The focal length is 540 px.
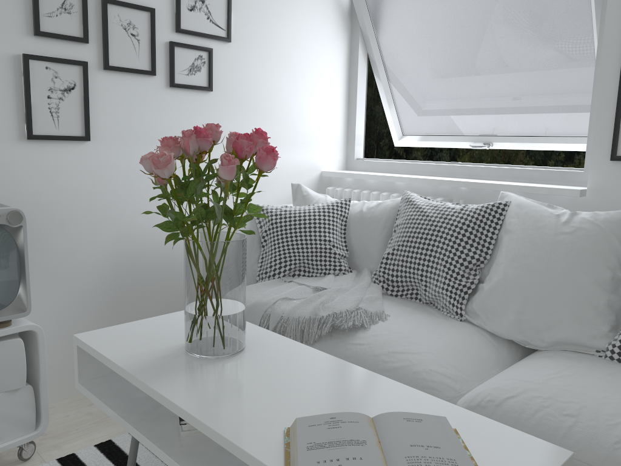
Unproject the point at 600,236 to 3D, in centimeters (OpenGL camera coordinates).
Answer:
(94, -1, -174)

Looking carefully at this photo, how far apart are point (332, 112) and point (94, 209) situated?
1489 mm

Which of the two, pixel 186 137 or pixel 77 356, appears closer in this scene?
pixel 186 137

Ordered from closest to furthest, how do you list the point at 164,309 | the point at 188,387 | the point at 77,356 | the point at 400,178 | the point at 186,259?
1. the point at 188,387
2. the point at 186,259
3. the point at 77,356
4. the point at 164,309
5. the point at 400,178

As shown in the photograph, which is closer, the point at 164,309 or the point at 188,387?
the point at 188,387

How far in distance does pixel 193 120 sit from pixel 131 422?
152 cm

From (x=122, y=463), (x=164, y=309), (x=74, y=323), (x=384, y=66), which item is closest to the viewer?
(x=122, y=463)

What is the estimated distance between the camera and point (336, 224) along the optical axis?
2407 mm

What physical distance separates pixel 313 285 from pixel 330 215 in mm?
362

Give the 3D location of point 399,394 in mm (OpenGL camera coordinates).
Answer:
(202, -365, -1214)

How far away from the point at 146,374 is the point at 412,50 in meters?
2.39

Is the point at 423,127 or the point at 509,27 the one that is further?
the point at 423,127

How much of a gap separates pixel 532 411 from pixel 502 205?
92cm

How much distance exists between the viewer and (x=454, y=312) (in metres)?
1.96

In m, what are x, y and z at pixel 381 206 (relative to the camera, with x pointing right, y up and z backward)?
(0.33, 0.12, -2.46)

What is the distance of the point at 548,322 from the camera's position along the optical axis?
1721 mm

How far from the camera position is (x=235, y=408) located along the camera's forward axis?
1.13 metres

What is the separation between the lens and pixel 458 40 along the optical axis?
9.12 ft

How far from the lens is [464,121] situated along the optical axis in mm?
3046

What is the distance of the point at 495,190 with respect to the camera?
2.46 meters

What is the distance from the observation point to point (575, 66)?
8.14 feet

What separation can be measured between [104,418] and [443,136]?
2336mm

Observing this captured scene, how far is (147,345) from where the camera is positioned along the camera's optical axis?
1465 millimetres
